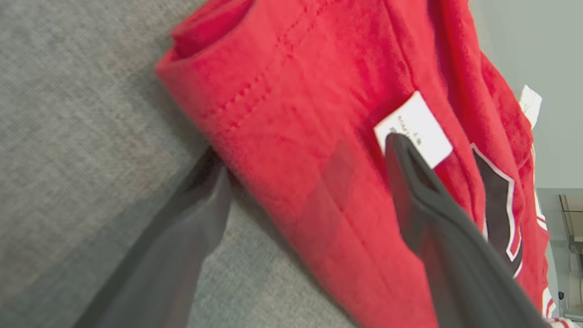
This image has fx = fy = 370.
Q1. How far away does the surface at (523, 123) sit from the point where this was shot, in m? Number only.
A1. 0.250

Q2. Determine whether the surface at (204, 240) or the surface at (375, 238) is closer to the camera.
A2. surface at (204, 240)

Q3. What's the camera's distance to the surface at (487, 146), in m? Number only.
A3. 0.190

Q4. Going by depth from the camera, is the surface at (233, 312) the nearer one relative to the surface at (573, 137)? Return a boolean.
A4. True

Q5. What's the distance from my viewpoint to the surface at (279, 306), in m? Number only.
A5. 0.121

Q6. Distance, the surface at (487, 146) to the surface at (233, 312), in m? Number only.
A6. 0.153

